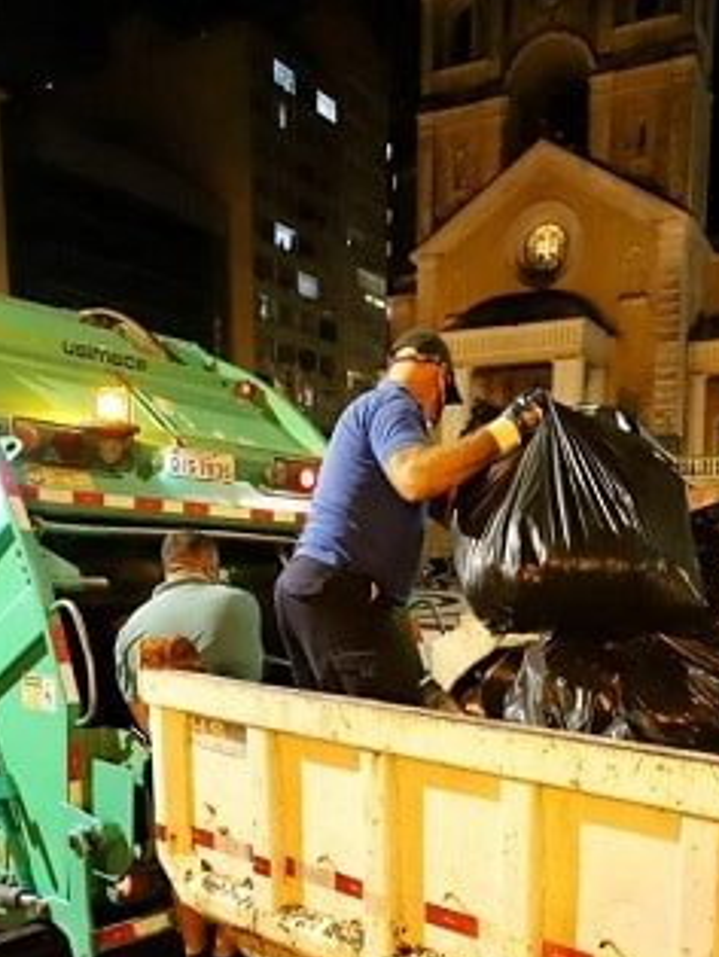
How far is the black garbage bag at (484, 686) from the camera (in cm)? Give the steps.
Edges: (511, 645), (487, 718)
True span ≈ 21.3 cm
Span in pixels = sqrt((511 - 487)^2 + (718 - 645)^2) = 77 px
Focal length ≈ 850 px
Distance = focal length * true span / span in pixels = 850 * 21.3 / 77 = 235.1 cm
